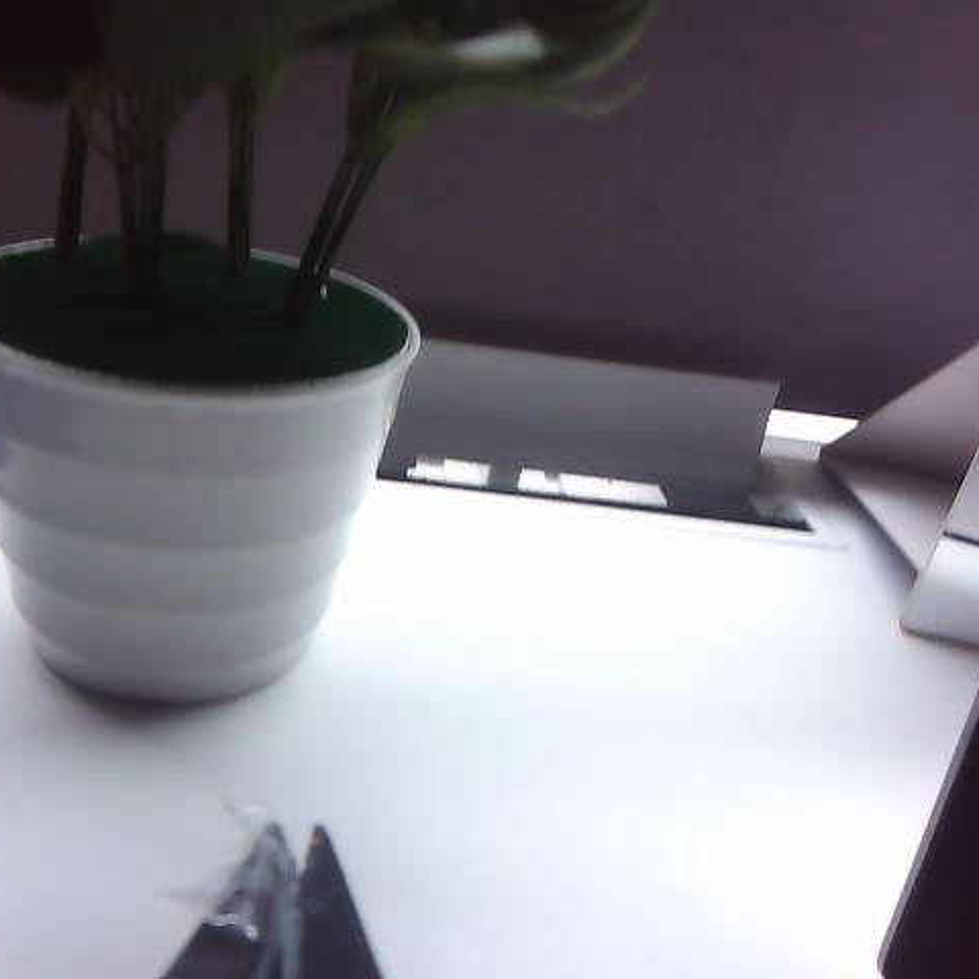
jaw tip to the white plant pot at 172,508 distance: 8.0 in
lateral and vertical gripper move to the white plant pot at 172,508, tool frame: left: 2.3 in, down: 2.5 in
